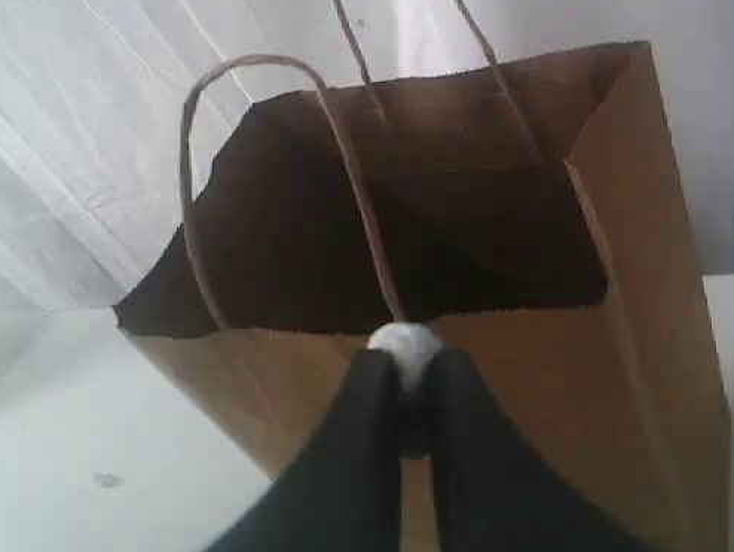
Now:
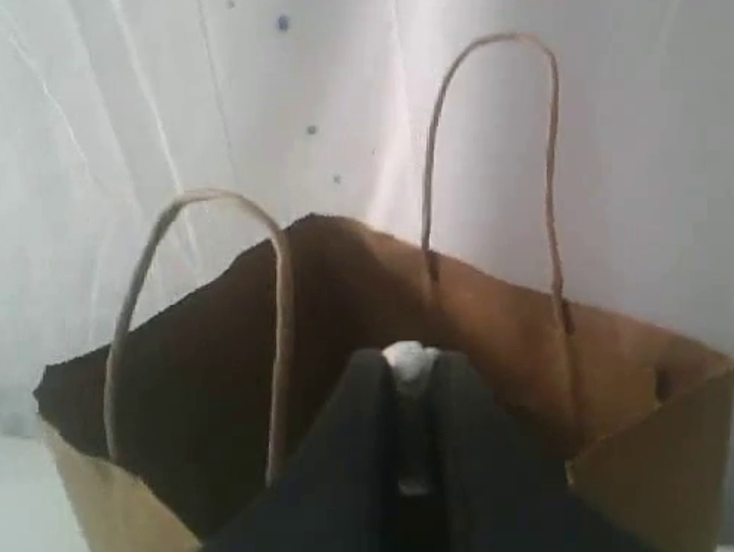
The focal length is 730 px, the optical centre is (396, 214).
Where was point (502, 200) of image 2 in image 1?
[517, 1]
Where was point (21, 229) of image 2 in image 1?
[118, 134]
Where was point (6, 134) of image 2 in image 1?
[73, 54]
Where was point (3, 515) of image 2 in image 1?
hidden
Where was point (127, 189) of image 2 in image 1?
[186, 78]
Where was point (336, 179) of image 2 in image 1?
[360, 22]
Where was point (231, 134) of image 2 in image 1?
[254, 4]
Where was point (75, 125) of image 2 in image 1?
[123, 31]
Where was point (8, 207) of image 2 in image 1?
[100, 118]
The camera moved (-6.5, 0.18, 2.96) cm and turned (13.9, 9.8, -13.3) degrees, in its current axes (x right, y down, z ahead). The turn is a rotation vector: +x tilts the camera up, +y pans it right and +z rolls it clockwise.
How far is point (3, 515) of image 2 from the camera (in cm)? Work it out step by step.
Same point in image 1: hidden, so can't triangulate
Depth by eye ≈ 57.0 cm
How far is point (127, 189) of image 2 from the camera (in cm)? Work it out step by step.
Same point in image 1: (186, 78)
Lens distortion: small
Corrected for the turn = (186, 78) rotated by (-13.9, -9.8, 13.3) degrees = (69, 191)
Shift in x = 69 - 127 = -58 px
Pixels from centre = 69 - 396 = -327 px
Depth = (focal length × move right - pixels from centre × move ahead) / shift = (730 × (-6.5) - (-327) × 2.96) / (-58) = (-4745 - (-967.92)) / (-58) = -3777.08 / (-58) = 65.1 cm
